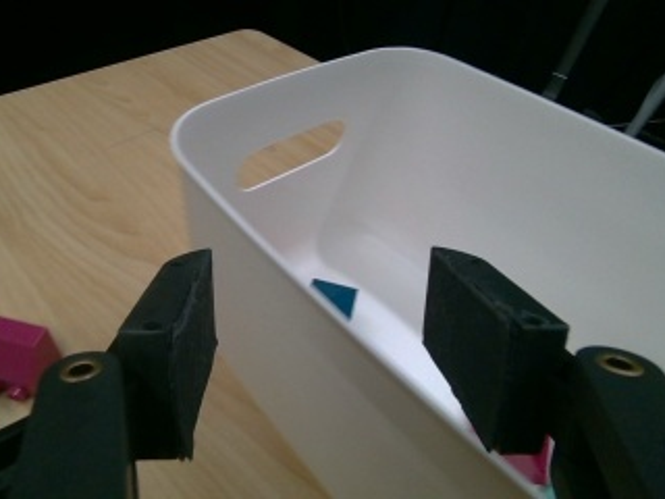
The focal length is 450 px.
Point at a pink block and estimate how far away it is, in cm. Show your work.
Pixel: (19, 350)
Edges: (9, 397), (27, 322)
Span in the image = sqrt((27 - 9)**2 + (397 - 322)**2) = 77 px
Real span ~ 4.2 cm
Distance = focal length * real span / span in the image = 450 * 4.2 / 77 = 24.5 cm
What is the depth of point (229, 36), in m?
0.618
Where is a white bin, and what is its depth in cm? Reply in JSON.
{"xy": [466, 169], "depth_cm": 27.8}
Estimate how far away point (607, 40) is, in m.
1.718
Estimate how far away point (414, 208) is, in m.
0.316
